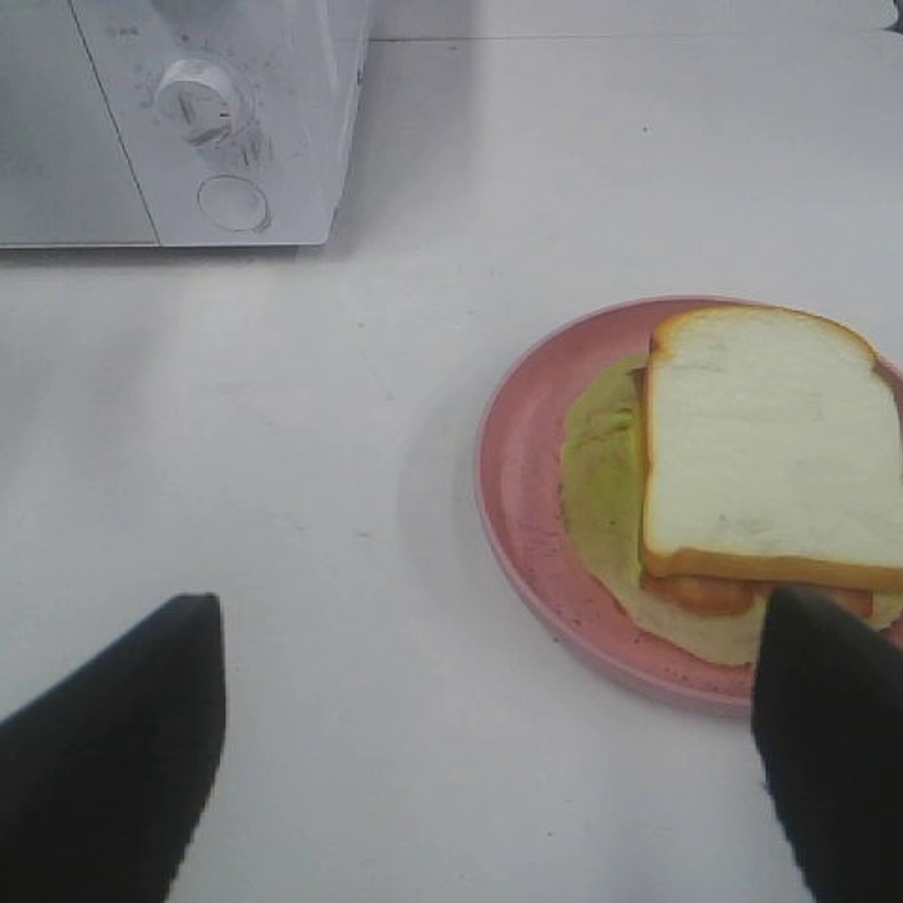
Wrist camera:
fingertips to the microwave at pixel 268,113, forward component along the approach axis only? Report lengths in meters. ~0.379 m
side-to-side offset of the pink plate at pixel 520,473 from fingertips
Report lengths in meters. right: 0.020 m
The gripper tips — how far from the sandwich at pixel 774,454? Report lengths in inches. ~11.2 in
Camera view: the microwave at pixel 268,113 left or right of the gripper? left
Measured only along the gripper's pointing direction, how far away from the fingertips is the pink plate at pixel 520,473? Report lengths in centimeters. ~29.1 cm
